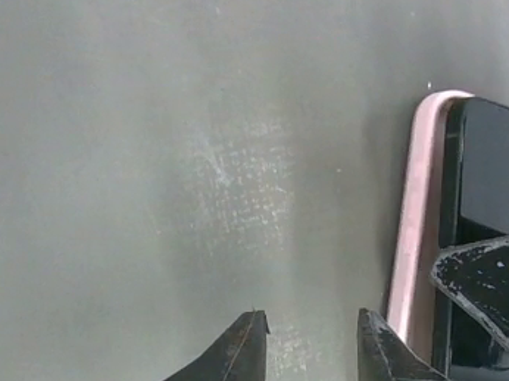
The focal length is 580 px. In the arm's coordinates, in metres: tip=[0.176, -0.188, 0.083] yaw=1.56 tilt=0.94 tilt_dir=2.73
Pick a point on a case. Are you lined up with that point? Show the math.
Case: pixel (415, 237)
Spot straight below the gripper: (221, 299)
Gap right in the picture ≈ 0.082 m
Gap up in the picture ≈ 0.022 m
Picture right, in the arm's axes = (cos(yaw), sin(yaw)) = (cos(1.56), sin(1.56)) = (0.011, 1.000)
Picture up, in the arm's axes = (-sin(yaw), cos(yaw)) = (-1.000, 0.011)
Move = gap right × picture right + gap up × picture up = 0.082 × (0.011, 1.000) + 0.022 × (-1.000, 0.011) = (-0.021, 0.082) m
Goal = tip + move = (0.176, -0.188) + (-0.021, 0.082) = (0.155, -0.106) m
Length of the move = √((-0.021)² + 0.082²) = 0.085 m
Lined up (within 0.02 m)? 0.085 ≥ 0.02, so no
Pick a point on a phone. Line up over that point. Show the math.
Phone: pixel (493, 184)
Spot straight below the gripper: (221, 299)
Gap right in the picture ≈ 0.116 m
Gap up in the picture ≈ 0.044 m
Picture right, in the arm's axes = (cos(yaw), sin(yaw)) = (cos(1.56), sin(1.56)) = (0.011, 1.000)
Picture up, in the arm's axes = (-sin(yaw), cos(yaw)) = (-1.000, 0.011)
Move = gap right × picture right + gap up × picture up = 0.116 × (0.011, 1.000) + 0.044 × (-1.000, 0.011) = (-0.043, 0.116) m
Goal = tip + move = (0.176, -0.188) + (-0.043, 0.116) = (0.133, -0.072) m
Length of the move = √((-0.043)² + 0.116²) = 0.124 m
Lined up to begin with (within 0.02 m)? 0.124 ≥ 0.02, so no
